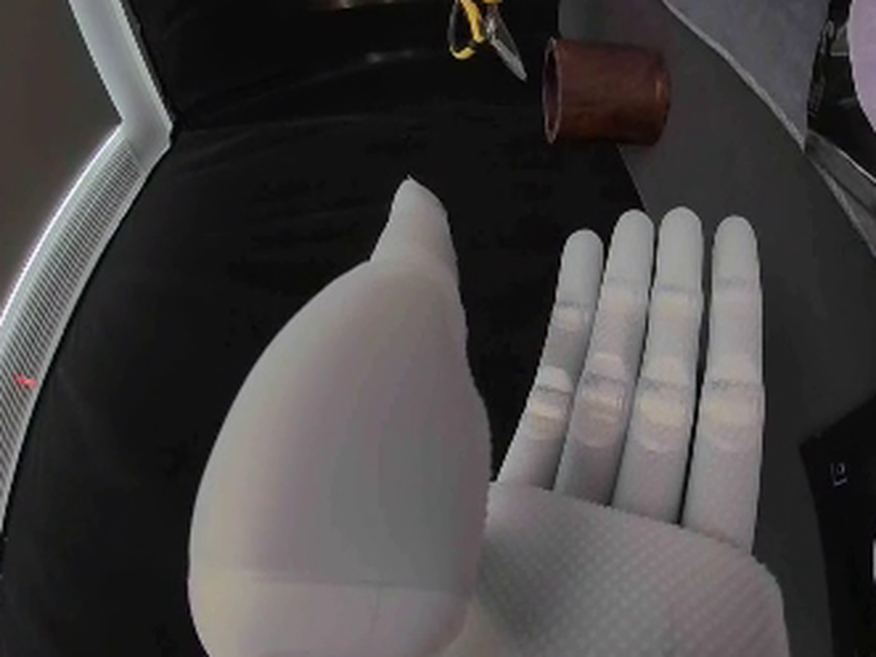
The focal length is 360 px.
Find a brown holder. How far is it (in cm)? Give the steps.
Position in the image: (588, 88)
Opposite edges: (604, 138), (607, 45)
Span in pixels = √((607 - 604)² + (138 - 45)²) = 93 px
True span ≈ 7.2 cm
Depth = focal length · true span / span in pixels = 360 · 7.2 / 93 = 27.9 cm
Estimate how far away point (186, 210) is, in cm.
106.2
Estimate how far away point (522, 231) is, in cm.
83.0
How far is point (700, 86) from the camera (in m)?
0.24
